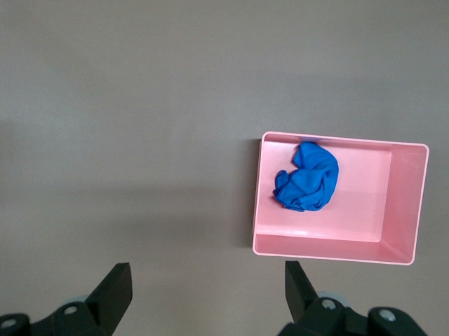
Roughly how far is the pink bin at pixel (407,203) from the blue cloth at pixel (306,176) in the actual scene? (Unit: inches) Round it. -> 8
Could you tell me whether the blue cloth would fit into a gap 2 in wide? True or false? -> false
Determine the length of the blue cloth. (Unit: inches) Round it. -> 6
